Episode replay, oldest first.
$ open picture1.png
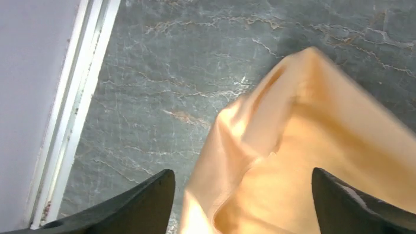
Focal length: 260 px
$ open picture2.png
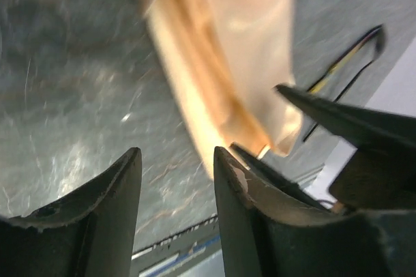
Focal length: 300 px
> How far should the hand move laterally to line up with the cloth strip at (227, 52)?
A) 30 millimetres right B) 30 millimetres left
A) 30 millimetres right
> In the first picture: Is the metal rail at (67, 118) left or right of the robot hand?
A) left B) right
A) left
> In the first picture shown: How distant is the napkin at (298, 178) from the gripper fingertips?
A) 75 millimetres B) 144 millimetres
B) 144 millimetres
